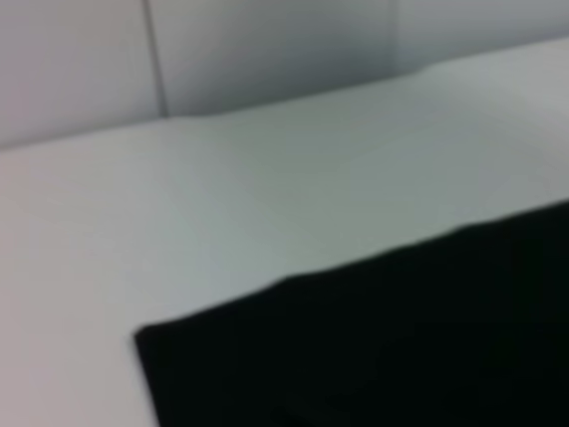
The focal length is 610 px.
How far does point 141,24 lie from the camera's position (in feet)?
2.404

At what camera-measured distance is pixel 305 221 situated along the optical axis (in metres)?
0.557

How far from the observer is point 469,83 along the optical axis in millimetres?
836

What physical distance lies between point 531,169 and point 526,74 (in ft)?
0.964

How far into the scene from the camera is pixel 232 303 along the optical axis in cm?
45.9

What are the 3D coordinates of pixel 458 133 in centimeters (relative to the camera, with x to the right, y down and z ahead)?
(19.6, -9.1, 69.9)

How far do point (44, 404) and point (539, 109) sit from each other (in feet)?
2.051

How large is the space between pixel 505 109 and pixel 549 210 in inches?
9.66

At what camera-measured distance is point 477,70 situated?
879 millimetres

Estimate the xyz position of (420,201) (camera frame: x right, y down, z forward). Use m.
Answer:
(0.127, -0.011, 0.572)

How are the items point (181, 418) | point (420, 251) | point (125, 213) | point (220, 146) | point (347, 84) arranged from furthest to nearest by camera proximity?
point (347, 84) > point (220, 146) > point (125, 213) > point (420, 251) > point (181, 418)

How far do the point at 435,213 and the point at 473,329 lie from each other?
15.6 centimetres

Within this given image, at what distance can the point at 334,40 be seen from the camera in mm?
831

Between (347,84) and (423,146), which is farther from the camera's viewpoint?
(347,84)

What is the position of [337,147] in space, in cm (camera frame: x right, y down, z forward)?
(6.0, -7.5, 69.2)

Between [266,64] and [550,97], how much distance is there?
1.175 feet

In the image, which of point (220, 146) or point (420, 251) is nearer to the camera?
point (420, 251)

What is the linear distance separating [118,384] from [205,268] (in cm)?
13.2

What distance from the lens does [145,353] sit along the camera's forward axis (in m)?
0.418

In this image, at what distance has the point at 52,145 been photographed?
75.3 cm

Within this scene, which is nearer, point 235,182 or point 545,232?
point 545,232

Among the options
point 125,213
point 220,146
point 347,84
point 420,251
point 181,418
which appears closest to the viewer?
point 181,418

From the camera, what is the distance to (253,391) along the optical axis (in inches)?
14.99
